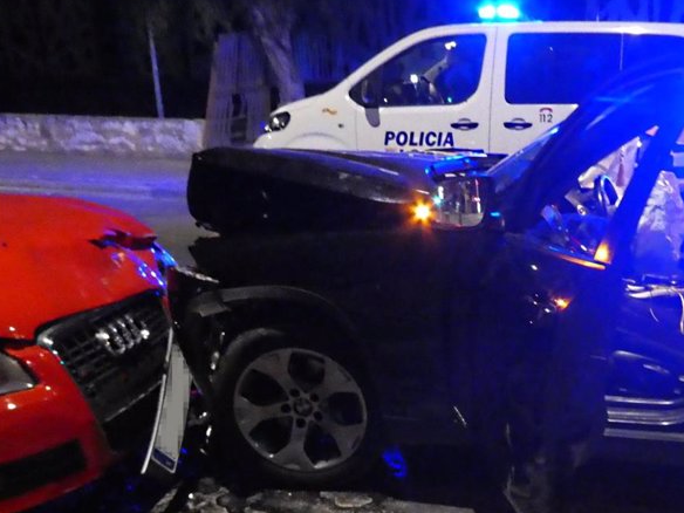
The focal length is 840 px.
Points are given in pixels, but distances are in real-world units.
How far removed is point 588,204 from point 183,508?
248cm

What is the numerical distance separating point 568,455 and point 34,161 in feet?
39.1

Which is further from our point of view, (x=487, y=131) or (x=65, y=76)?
(x=65, y=76)

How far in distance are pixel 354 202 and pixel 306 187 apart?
0.22 meters

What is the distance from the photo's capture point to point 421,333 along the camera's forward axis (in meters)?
3.04

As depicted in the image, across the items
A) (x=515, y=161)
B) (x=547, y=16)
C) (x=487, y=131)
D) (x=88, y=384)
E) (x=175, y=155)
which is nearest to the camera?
(x=88, y=384)

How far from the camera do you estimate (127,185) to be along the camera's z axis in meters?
10.8

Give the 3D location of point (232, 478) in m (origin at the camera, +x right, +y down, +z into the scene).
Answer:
(-0.45, 0.92, 3.46)

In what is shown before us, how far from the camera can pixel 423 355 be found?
3.05 metres

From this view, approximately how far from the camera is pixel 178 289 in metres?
3.41

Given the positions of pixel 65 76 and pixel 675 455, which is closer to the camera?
pixel 675 455

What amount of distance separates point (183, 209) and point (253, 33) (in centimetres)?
533

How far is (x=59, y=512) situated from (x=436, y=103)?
5961 mm

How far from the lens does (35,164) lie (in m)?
12.7

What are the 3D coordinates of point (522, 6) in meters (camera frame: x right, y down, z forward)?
(3.45, -4.77, 16.16)

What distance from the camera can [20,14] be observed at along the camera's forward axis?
55.3 feet

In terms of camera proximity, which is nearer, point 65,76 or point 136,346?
point 136,346

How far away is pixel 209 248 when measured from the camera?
11.0 ft

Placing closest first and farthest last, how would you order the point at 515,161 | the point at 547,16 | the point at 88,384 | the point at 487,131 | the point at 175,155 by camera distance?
the point at 88,384 → the point at 515,161 → the point at 487,131 → the point at 175,155 → the point at 547,16

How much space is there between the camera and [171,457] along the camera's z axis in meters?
2.93

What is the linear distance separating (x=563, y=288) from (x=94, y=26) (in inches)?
642

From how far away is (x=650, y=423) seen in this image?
2912 millimetres

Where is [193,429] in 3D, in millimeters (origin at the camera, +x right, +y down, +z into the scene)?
(-653, 761, 3691)
